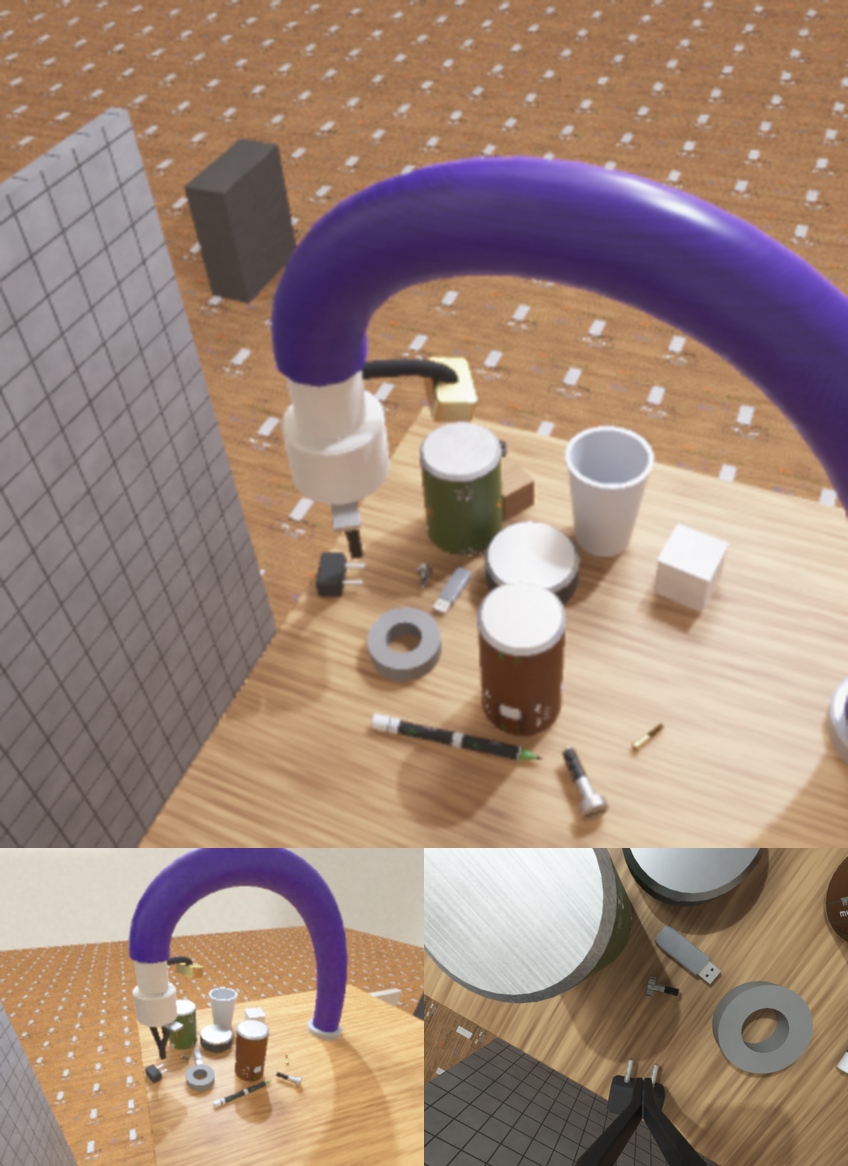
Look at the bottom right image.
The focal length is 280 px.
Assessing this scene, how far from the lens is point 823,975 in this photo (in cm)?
20.2

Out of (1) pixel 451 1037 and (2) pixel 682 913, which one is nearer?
(2) pixel 682 913

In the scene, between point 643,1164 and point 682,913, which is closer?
point 682,913

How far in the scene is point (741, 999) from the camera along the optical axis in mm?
189

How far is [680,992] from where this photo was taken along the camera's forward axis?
8.22 inches

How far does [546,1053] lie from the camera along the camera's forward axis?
0.735 feet

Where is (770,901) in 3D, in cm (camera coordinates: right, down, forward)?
(9.1, -7.1, 19.2)

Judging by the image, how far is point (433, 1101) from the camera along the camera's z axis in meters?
0.513

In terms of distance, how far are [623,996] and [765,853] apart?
0.441 feet

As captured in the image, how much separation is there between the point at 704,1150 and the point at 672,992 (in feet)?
0.457

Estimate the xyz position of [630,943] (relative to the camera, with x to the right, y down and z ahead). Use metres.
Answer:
(-0.004, -0.045, 0.202)

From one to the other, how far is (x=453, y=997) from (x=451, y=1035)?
3.392ft

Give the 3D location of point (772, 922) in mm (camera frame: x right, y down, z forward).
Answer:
(94, -58, 195)

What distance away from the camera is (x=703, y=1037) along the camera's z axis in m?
0.216

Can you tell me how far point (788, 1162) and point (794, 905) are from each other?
205mm

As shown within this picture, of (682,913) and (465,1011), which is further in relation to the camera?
(465,1011)

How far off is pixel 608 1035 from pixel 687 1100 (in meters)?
0.082

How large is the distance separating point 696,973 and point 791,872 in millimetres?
90

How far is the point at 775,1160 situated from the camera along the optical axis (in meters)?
0.238

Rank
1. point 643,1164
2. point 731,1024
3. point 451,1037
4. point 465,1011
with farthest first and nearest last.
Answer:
point 451,1037 > point 643,1164 > point 465,1011 > point 731,1024

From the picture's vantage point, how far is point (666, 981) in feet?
0.681

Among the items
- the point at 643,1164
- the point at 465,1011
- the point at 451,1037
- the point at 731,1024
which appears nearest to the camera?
the point at 731,1024

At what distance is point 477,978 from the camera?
100mm
